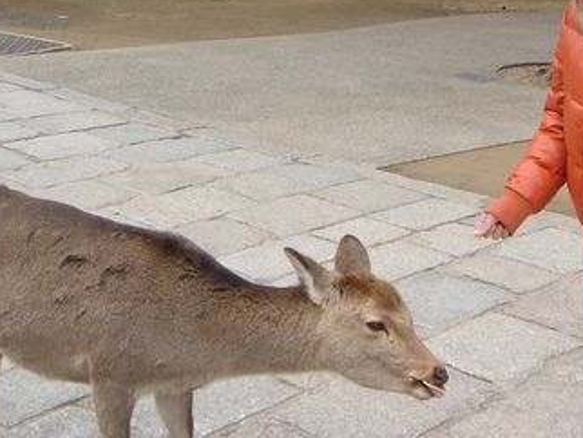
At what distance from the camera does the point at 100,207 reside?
6.24 metres

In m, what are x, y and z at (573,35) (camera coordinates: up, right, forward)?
(0.45, 0.69, 2.75)

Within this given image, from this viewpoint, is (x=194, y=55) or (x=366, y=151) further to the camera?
(x=194, y=55)

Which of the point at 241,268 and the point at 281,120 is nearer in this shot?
the point at 241,268

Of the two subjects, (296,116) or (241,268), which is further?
(296,116)

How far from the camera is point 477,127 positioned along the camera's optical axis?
27.4 feet

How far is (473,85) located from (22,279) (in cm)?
715

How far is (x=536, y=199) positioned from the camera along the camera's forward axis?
2.98 meters

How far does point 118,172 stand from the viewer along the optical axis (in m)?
6.87

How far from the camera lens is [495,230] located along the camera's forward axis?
9.81 feet

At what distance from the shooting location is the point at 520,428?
151 inches

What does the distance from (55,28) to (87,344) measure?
10631 millimetres

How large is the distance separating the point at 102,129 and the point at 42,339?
494 centimetres

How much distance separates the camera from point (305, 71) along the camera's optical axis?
10311 mm

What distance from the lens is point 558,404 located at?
4.00 meters

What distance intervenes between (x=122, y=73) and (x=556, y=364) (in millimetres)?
6424

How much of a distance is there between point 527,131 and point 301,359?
5.68 meters

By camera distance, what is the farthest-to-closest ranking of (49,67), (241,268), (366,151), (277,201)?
1. (49,67)
2. (366,151)
3. (277,201)
4. (241,268)

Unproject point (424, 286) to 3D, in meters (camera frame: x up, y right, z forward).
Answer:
(-0.31, 0.60, 5.13)

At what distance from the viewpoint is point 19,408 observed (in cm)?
409

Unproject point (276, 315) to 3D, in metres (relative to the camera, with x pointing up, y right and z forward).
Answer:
(-0.25, -0.04, 3.04)

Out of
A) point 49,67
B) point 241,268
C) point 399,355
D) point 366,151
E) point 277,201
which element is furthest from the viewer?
point 49,67

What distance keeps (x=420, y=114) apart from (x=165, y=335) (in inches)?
233
